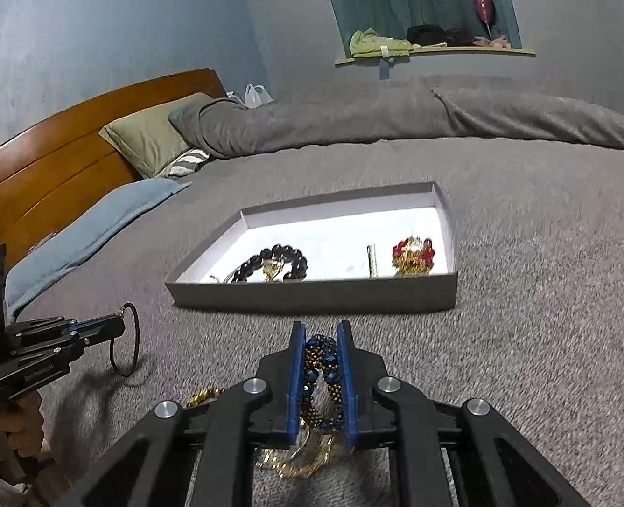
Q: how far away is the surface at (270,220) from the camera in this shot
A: 43.3 centimetres
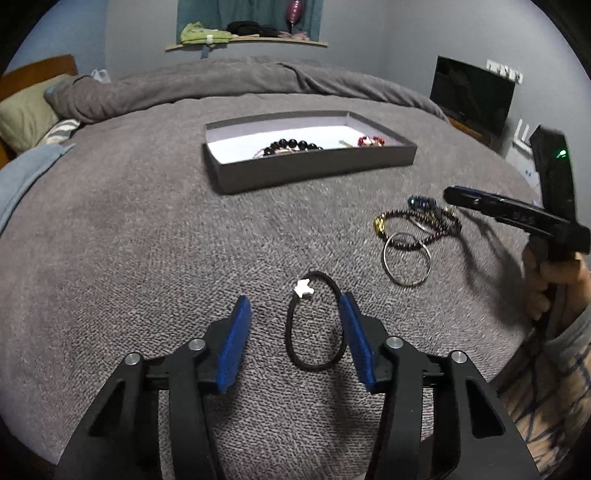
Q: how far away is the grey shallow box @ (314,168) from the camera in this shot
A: 24.4 centimetres
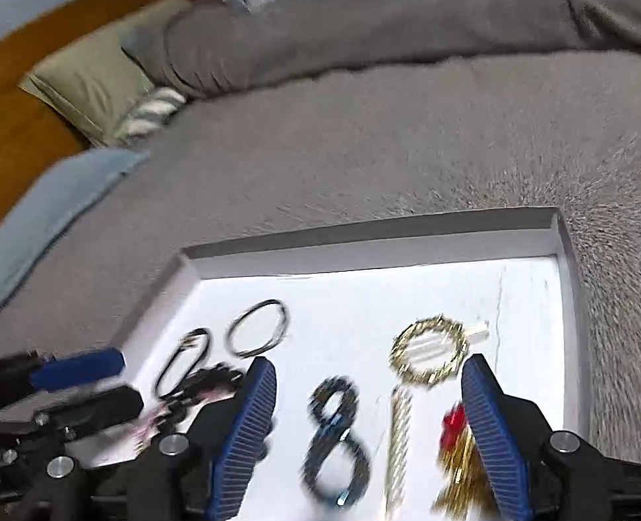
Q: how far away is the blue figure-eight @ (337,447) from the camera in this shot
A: 17.8 centimetres
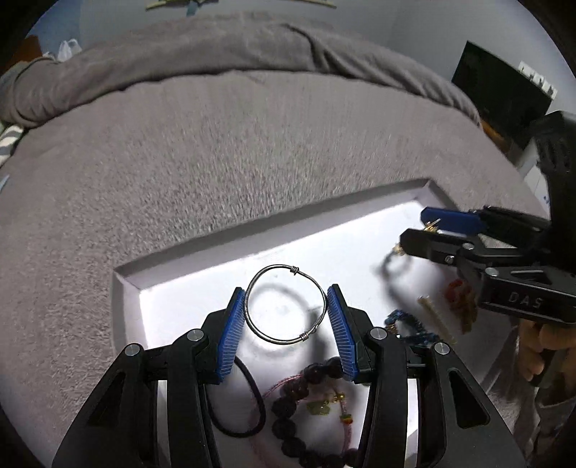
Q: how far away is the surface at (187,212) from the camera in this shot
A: 17.7 centimetres
